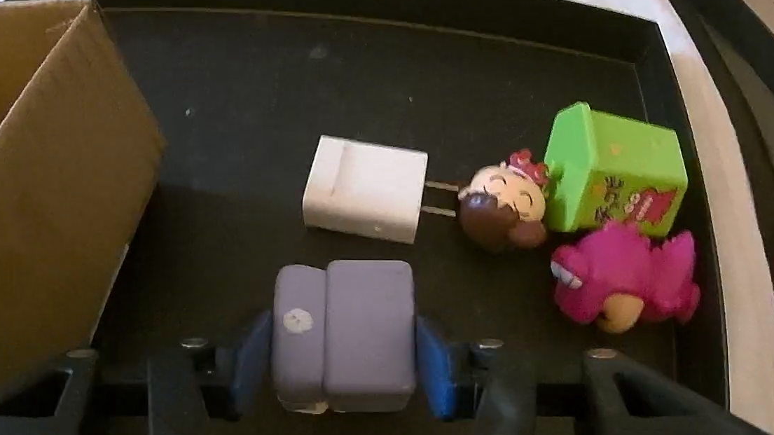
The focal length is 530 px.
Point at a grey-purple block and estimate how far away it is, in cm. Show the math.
Location: (369, 302)
Opposite edges: (369, 260), (369, 411)
Apparent span = 411 - 260 = 151 px
Physical span: about 3.9 cm
Distance from the camera = focal length * physical span / apparent span = 530 * 3.9 / 151 = 13.7 cm
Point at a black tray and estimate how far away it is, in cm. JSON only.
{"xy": [249, 62], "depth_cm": 25.5}
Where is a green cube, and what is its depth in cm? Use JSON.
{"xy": [614, 167], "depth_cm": 16.5}
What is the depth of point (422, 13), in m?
0.261
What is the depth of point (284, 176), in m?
0.217
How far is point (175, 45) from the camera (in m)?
0.267
